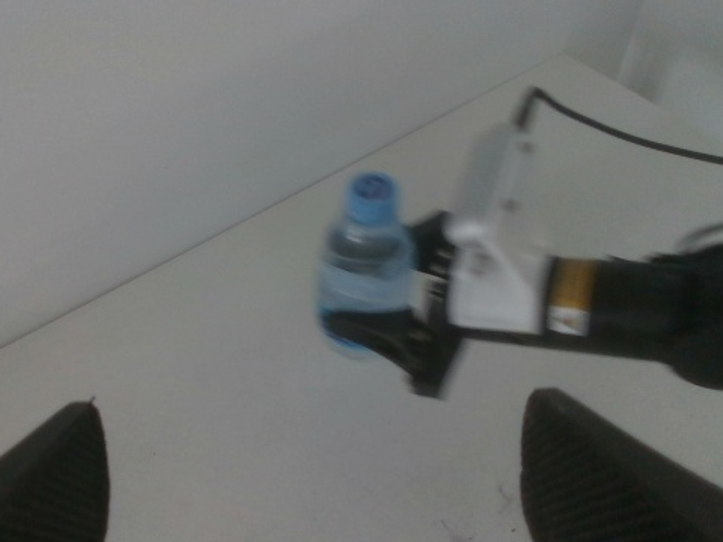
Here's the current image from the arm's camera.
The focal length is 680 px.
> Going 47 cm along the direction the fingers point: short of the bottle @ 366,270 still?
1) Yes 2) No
2
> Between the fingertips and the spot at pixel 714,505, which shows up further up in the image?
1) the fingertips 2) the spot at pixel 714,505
1
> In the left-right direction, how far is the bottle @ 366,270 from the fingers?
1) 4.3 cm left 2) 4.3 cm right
2
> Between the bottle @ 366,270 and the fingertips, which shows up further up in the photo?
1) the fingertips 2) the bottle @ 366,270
2
